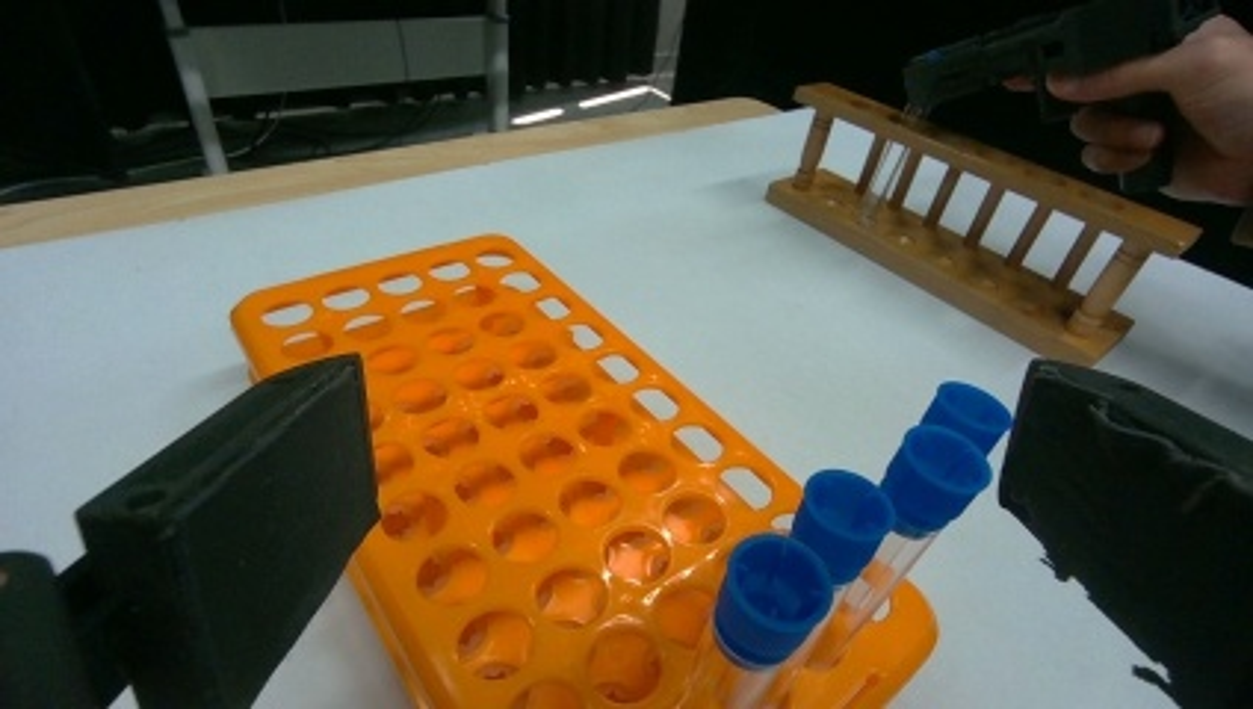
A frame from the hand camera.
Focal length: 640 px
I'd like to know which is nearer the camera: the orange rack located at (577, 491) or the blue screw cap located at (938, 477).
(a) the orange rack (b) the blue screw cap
(b) the blue screw cap
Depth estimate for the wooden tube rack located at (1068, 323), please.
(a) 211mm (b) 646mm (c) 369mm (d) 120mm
(c) 369mm
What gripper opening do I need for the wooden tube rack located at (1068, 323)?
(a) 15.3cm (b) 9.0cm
(b) 9.0cm
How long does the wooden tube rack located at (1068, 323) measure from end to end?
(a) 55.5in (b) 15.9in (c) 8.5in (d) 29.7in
(c) 8.5in
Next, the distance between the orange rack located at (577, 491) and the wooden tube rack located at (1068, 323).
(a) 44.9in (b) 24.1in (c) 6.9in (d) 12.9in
(d) 12.9in
